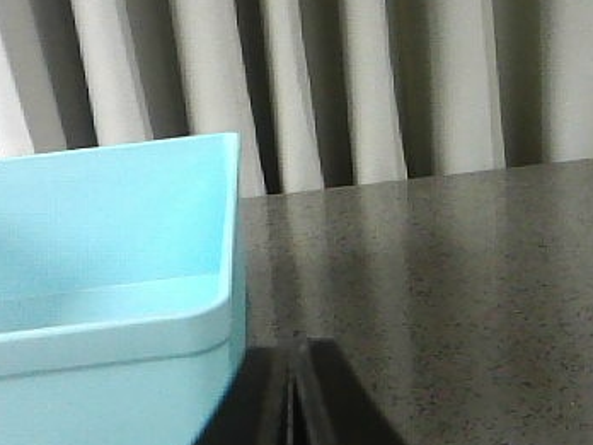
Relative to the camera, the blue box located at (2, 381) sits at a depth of 28cm.
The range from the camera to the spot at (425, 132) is 80cm.
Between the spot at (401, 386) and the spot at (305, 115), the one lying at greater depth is the spot at (305, 115).
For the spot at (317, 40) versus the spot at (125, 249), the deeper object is the spot at (317, 40).
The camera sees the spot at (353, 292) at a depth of 54cm.
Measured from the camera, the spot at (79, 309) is 56cm away.
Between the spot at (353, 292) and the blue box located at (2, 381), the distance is 30cm.
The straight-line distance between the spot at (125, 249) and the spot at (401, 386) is 25cm.
